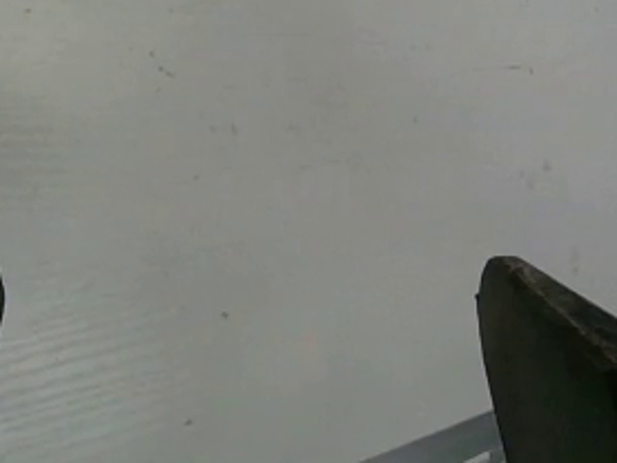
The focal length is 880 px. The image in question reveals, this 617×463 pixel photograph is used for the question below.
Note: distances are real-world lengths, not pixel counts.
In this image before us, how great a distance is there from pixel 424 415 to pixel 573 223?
0.140 meters

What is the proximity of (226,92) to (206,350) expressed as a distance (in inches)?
3.57

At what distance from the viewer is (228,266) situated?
0.309 meters

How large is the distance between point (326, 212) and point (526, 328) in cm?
21.7

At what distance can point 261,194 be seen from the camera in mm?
319

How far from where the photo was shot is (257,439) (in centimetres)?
31.8

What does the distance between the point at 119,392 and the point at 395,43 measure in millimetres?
184

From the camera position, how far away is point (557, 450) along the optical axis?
0.371 ft

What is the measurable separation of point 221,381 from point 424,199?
4.92 inches

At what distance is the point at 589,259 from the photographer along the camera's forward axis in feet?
1.511

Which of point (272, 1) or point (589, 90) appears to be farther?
point (589, 90)

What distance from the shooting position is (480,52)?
0.403m

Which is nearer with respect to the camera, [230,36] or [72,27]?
[72,27]

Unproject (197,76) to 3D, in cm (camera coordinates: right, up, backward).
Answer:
(-3.9, 5.4, -30.0)

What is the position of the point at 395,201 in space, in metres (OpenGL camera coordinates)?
(0.036, 0.013, -0.366)

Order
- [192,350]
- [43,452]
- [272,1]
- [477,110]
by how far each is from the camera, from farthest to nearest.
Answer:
[477,110], [272,1], [192,350], [43,452]

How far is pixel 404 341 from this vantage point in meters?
0.368

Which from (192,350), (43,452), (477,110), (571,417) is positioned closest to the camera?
(571,417)

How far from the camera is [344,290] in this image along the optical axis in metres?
0.346

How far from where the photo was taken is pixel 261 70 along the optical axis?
31.9 centimetres

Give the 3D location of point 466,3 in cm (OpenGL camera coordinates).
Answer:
(7.2, 10.5, -39.8)

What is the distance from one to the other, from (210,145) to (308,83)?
5.3 cm
